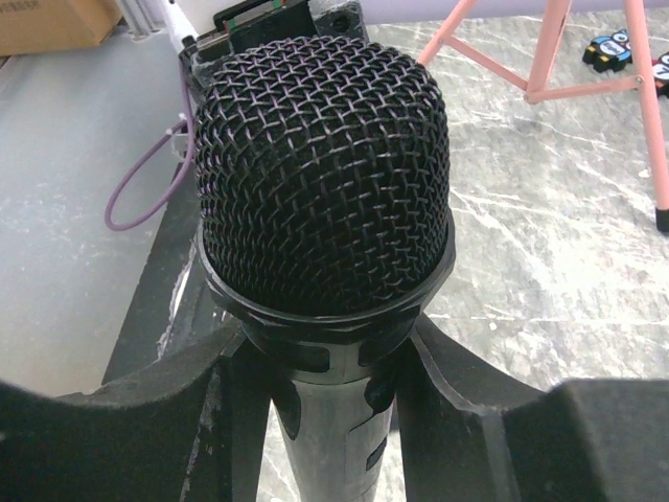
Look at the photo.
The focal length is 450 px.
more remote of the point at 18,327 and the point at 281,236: point at 18,327
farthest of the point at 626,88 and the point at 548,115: point at 548,115
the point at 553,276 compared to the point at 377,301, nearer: point at 377,301
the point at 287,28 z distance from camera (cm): 21.0
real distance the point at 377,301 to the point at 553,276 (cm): 41.5
